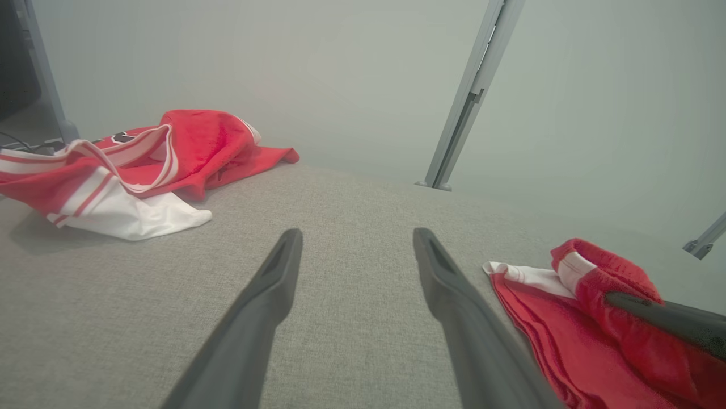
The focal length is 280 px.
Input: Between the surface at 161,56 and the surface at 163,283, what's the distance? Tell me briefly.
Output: Roughly 62.9 cm in a straight line.
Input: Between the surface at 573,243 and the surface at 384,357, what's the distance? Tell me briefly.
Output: Roughly 19.2 cm in a straight line.
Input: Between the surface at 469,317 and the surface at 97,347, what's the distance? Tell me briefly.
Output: Roughly 22.2 cm in a straight line.
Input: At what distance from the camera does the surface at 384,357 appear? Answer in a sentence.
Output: Its depth is about 19.6 cm.
